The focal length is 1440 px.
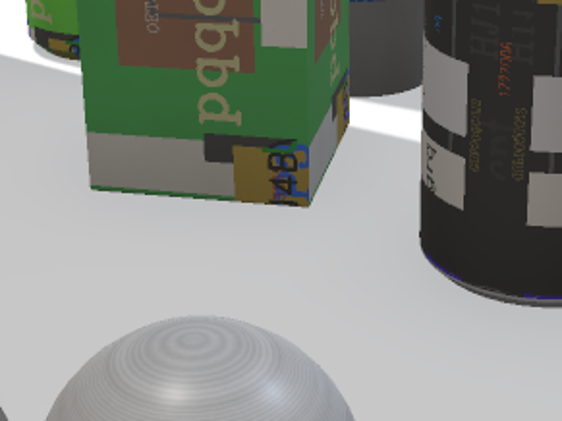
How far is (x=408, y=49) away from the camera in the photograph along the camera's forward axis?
22.48 inches

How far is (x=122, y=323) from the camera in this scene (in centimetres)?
41.6

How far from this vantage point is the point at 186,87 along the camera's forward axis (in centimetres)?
47.3

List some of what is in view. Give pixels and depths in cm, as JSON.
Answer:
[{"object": "can", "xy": [549, 89], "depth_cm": 38.6}]

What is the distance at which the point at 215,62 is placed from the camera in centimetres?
46.7

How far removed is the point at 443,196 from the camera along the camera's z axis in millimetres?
420

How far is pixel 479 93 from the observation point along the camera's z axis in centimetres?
39.5
